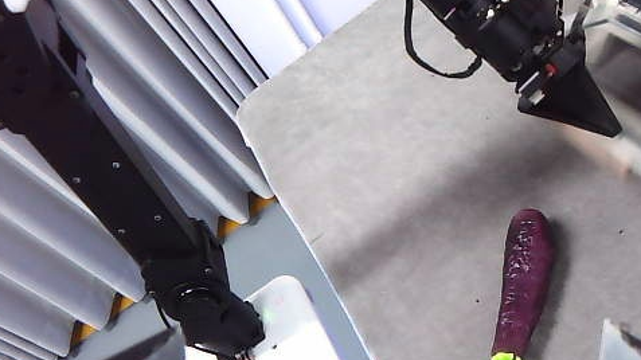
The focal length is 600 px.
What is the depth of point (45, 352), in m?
1.811
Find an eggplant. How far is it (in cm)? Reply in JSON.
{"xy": [530, 250], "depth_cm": 53.4}
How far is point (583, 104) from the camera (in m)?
0.453
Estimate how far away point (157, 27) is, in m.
1.435
